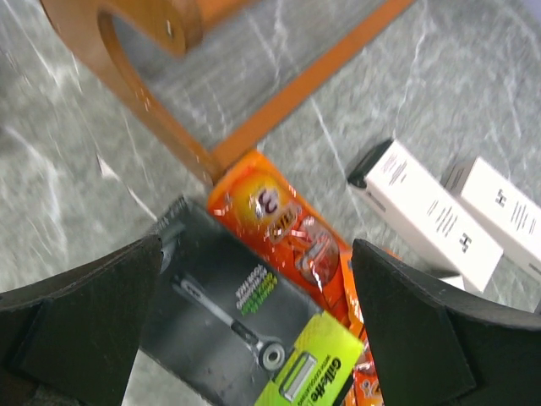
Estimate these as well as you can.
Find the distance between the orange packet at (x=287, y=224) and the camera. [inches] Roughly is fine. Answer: The orange packet at (x=287, y=224) sits about 11 inches away.
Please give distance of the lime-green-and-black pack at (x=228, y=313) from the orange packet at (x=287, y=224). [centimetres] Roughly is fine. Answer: Around 9 centimetres.
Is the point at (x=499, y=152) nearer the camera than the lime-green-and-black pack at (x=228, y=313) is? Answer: Nope
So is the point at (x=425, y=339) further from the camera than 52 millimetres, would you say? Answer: Yep
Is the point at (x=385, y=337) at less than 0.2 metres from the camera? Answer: Yep
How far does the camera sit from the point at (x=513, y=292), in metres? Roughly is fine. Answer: Approximately 0.37 metres.
